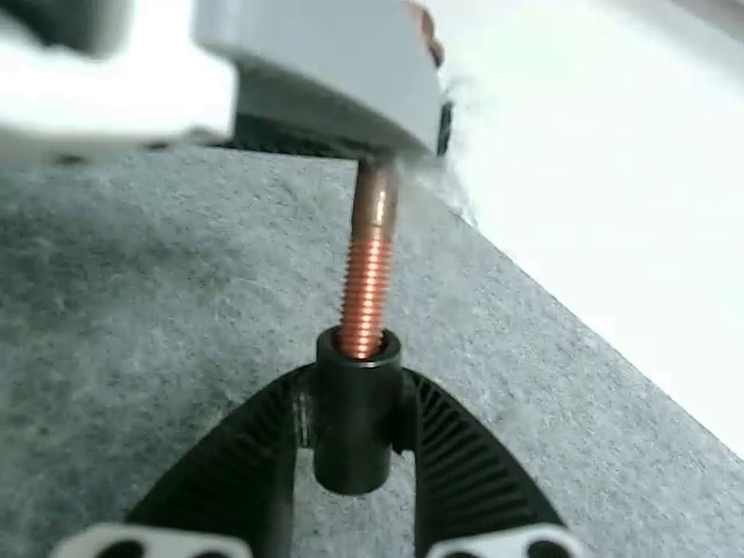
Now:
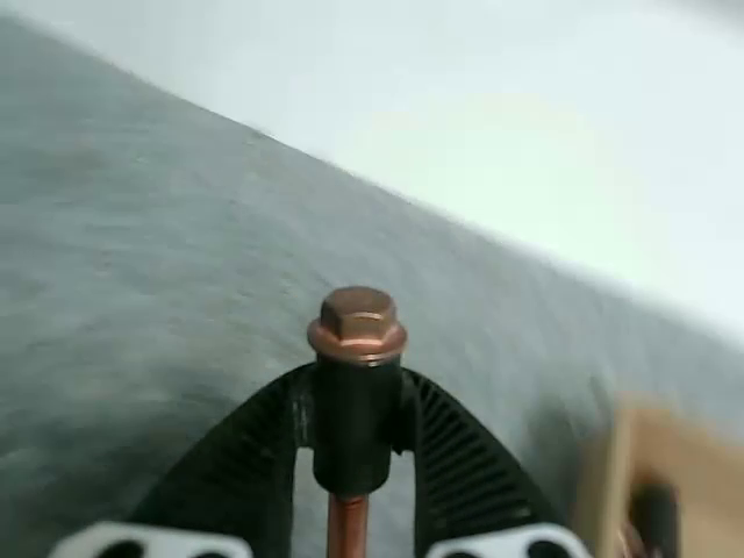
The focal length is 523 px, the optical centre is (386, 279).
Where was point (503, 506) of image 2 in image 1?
on the gripper
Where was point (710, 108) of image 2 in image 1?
out of view
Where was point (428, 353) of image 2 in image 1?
[597, 493]
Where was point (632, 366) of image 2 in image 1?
out of view
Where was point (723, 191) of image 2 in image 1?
out of view
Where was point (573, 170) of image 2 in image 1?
out of view
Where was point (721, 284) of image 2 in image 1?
out of view
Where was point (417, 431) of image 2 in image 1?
on the gripper
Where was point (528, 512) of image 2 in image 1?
on the gripper
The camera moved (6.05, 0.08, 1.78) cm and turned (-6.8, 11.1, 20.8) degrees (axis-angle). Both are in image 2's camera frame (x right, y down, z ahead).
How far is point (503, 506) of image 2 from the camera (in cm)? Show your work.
Match in image 1: it moves with the camera, so can't triangulate
Depth by eye ≈ 8.3 cm
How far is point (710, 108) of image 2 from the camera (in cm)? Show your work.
Match in image 1: out of view, so can't triangulate
Depth by eye ≈ 36.7 cm
